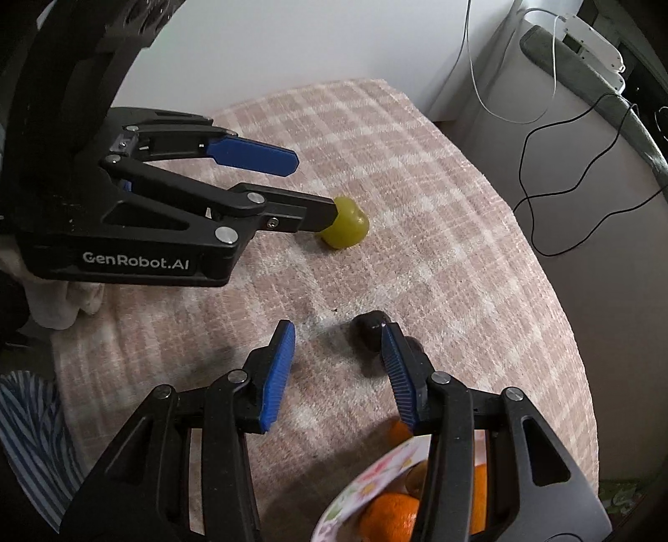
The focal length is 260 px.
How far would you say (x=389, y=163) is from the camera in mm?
212

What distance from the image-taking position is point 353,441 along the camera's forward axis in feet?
0.41

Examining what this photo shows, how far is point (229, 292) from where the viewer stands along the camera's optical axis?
0.15 meters

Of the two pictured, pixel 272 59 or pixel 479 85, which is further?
pixel 479 85

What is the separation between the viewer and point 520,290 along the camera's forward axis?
180 mm

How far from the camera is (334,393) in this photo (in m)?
0.14

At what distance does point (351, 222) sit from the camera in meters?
0.16

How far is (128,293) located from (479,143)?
0.62 m

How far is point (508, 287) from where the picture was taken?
17.9 centimetres

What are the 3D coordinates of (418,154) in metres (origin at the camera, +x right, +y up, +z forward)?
(0.080, 0.105, 0.223)

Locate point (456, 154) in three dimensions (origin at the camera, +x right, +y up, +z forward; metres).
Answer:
(0.127, 0.116, 0.232)

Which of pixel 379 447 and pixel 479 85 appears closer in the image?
pixel 379 447

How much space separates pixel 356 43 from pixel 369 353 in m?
0.35

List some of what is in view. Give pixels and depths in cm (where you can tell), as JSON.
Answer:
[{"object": "striped cloth", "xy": [25, 438]}, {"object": "green round fruit", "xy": [345, 227], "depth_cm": 15.9}, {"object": "floral bowl", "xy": [376, 471], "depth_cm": 9.5}, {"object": "small dark lumpy fruit", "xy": [370, 334], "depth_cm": 13.8}]

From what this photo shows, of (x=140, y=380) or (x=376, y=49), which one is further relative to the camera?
(x=376, y=49)

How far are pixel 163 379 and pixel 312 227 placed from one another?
5.26 inches

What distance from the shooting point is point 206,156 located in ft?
0.41

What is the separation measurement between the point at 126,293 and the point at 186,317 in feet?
0.19
